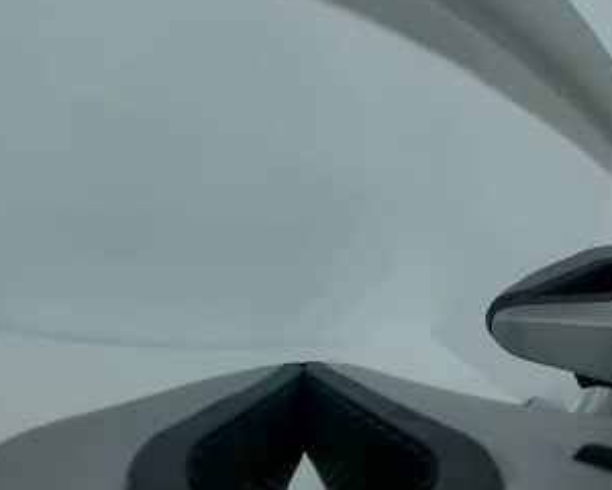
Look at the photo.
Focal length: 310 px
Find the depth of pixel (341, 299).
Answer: 20.8 in
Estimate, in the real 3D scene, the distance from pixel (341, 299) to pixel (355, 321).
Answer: 2.4 in
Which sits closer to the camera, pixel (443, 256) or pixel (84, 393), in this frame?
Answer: Pixel (84, 393)
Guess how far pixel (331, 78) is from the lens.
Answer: 16.3 in
